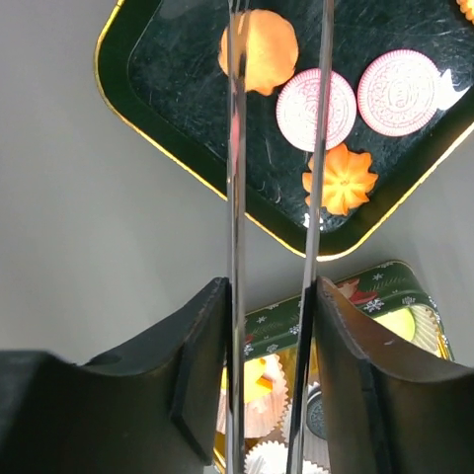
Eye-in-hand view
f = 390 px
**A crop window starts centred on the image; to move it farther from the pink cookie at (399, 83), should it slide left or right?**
left

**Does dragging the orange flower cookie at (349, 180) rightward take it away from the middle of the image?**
yes

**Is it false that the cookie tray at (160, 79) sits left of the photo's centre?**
no

